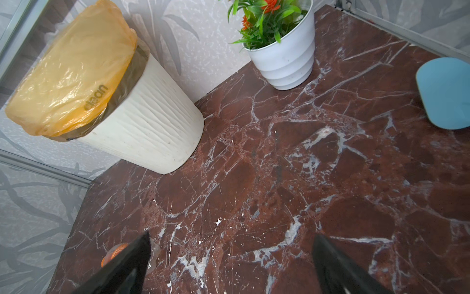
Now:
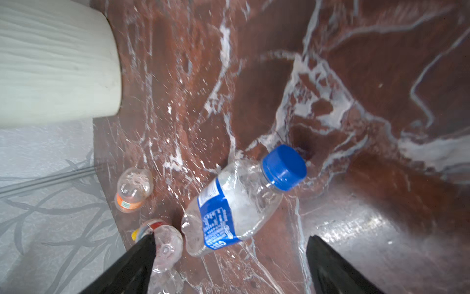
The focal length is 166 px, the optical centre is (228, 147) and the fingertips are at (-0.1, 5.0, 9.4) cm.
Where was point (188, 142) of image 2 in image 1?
[221, 262]
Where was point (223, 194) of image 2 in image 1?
out of view
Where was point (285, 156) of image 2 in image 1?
out of view
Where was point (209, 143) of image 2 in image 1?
[243, 284]
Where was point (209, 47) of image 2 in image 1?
[279, 218]
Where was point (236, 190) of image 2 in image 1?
out of view
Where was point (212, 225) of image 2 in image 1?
out of view
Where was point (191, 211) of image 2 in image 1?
out of view
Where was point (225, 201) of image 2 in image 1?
out of view
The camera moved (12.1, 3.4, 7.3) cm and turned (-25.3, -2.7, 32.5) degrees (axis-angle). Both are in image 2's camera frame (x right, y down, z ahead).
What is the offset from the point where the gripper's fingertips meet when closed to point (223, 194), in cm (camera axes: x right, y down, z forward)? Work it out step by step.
In image 1: out of view, so can't triangulate
Depth by eye ≈ 16.3 cm
Right of the camera ≈ -0.6 cm
Down from the camera ≈ 4.3 cm
Offset = (right, down, depth) - fingertips = (-0.6, 4.3, 16.3) - (-0.1, 5.0, 9.4) = (-0.5, -0.7, 6.9) cm
Would closing now pinch that exact spot? no
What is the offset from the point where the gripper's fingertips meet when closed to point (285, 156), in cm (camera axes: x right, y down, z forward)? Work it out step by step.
In image 1: out of view, so can't triangulate
Depth by eye ≈ 12.1 cm
Right of the camera = (x - centre x) · depth / focal length = (285 - 228) · 12.1 / 166 = 4.2 cm
Down from the camera = (y - centre y) · depth / focal length = (156 - 147) · 12.1 / 166 = 0.7 cm
Offset = (right, down, depth) - fingertips = (4.2, 0.7, 12.1) - (-0.1, 5.0, 9.4) = (4.3, -4.3, 2.7) cm
Would closing now pinch that exact spot? no
